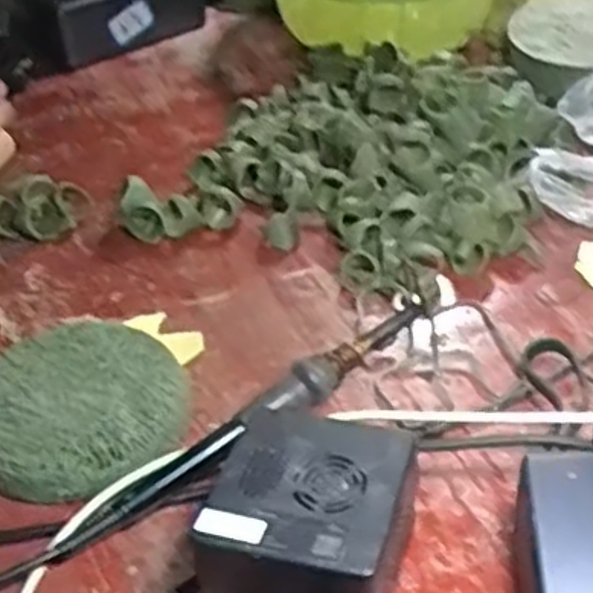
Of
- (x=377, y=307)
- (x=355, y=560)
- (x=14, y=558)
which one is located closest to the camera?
(x=355, y=560)

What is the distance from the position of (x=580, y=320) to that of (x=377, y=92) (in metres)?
0.230

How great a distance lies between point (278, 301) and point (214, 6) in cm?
43.2

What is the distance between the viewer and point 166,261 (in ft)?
2.000

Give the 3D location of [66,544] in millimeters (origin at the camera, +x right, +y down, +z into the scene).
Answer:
(-101, 109, 424)

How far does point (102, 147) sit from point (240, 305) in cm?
22.6

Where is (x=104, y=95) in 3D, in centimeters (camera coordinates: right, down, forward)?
(-14.9, -15.5, 80.0)

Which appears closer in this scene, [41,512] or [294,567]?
[294,567]

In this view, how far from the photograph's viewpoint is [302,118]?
0.694m

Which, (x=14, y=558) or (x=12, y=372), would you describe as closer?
(x=14, y=558)

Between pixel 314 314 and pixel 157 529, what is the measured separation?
0.170m

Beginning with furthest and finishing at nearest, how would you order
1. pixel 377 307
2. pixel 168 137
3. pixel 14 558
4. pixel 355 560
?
1. pixel 168 137
2. pixel 377 307
3. pixel 14 558
4. pixel 355 560

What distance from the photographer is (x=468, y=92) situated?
651 millimetres

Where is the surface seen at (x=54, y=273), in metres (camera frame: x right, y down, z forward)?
(-0.147, -0.012, 0.610)

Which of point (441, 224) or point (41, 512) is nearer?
point (41, 512)

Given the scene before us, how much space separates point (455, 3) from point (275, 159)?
0.218 metres

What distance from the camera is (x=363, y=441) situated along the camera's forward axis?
403mm

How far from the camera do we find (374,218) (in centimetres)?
58.9

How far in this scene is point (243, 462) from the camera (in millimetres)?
399

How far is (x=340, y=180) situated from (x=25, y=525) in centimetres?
29.8

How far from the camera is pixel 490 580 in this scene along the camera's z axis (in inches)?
15.65

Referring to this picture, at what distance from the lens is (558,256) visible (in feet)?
1.877

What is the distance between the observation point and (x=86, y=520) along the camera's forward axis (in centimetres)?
43.0
